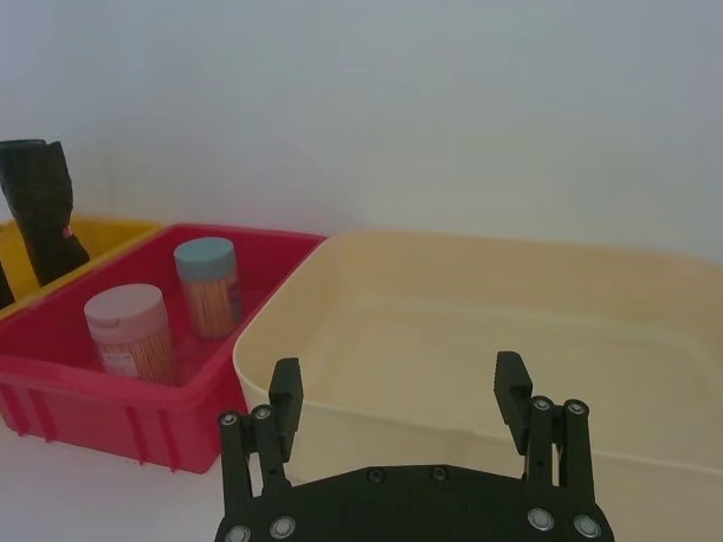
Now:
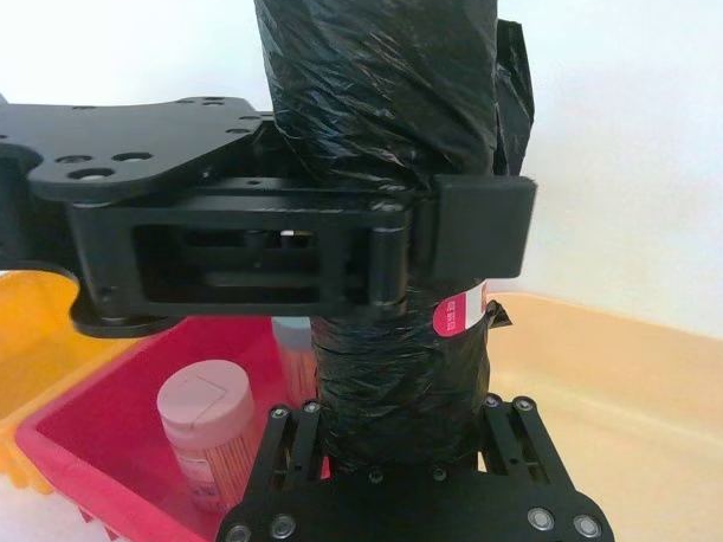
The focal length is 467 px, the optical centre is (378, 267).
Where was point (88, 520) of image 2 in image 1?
[23, 431]
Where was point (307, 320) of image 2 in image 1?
[206, 256]
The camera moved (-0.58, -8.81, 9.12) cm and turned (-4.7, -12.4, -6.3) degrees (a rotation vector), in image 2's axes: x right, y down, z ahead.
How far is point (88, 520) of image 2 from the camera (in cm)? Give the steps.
In image 1: (23, 431)
Lens distortion: small
With the camera's turn undone = (23, 431) rotated by (4.7, 12.4, 6.3) degrees = (156, 343)
Disparity in y = 343 − 520 = -177 px
Pixels from centre = 343 − 267 = 76 px
Depth = (focal length × move down − pixels from centre × move ahead) ÷ disparity = (467 × (-8.81) − 76 × 9.12) ÷ (-177) = (-4114.27 − 693.12) ÷ (-177) = -4807.39 ÷ (-177) = 27.2 cm
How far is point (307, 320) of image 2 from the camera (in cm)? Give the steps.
In image 1: (206, 256)
Lens distortion: small
With the camera's turn undone = (206, 256) rotated by (4.7, 12.4, 6.3) degrees = (317, 206)
Disparity in y = 206 − 320 = -114 px
Pixels from centre = 206 − 267 = -61 px
Depth = (focal length × move down − pixels from centre × move ahead) ÷ disparity = (467 × (-8.81) − (-61) × 9.12) ÷ (-114) = (-4114.27 − (-556.32)) ÷ (-114) = -3557.95 ÷ (-114) = 31.2 cm
